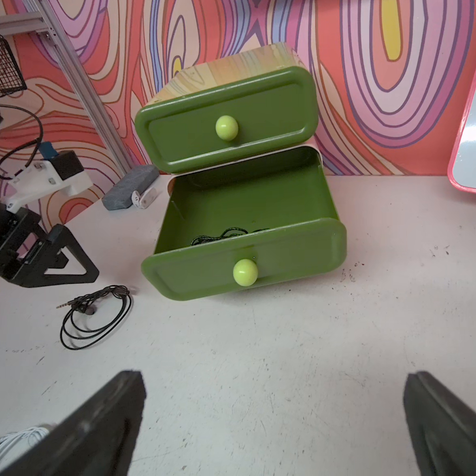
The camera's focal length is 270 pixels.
how far sideways is the green drawer at pixel (268, 193) from the tool tip
Reply in plain English. Around 1.7 centimeters to the left.
Teleop check — nudging the hand 50 centimeters forward, would it still be short of the green drawer at pixel (268, 193)? No
